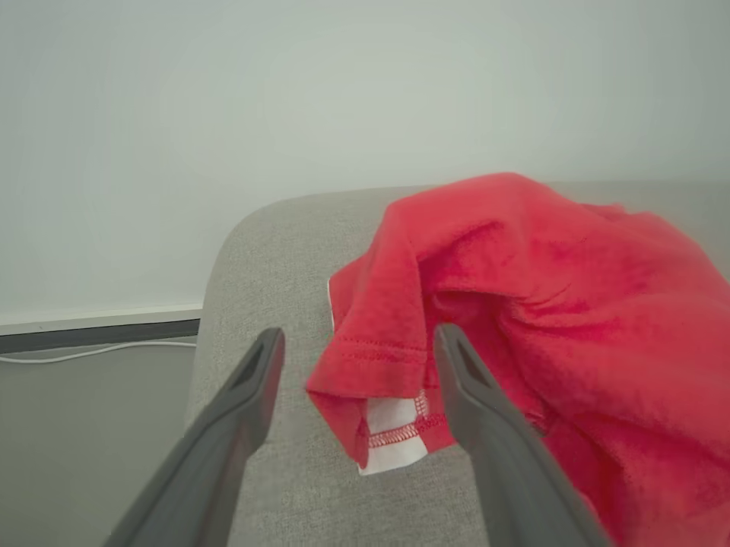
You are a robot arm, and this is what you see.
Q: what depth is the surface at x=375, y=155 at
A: 548 millimetres
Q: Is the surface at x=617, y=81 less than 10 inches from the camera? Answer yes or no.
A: no
